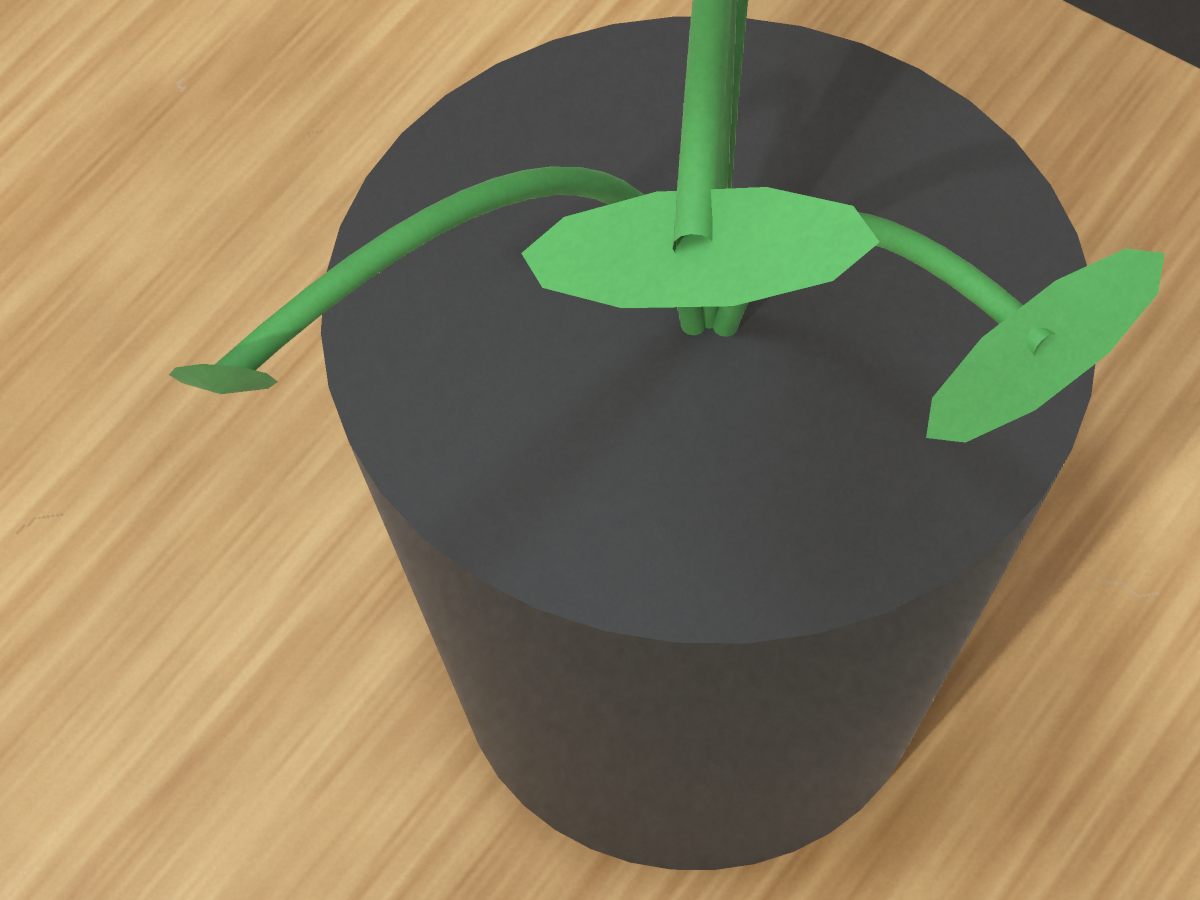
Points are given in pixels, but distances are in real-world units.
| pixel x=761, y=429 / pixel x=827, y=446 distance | 0.010 m |
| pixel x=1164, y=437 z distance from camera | 0.646 m |
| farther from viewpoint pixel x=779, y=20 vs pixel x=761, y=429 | Pixel x=779, y=20 |
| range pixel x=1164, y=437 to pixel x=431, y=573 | 0.188 m |
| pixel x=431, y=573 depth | 0.518 m |
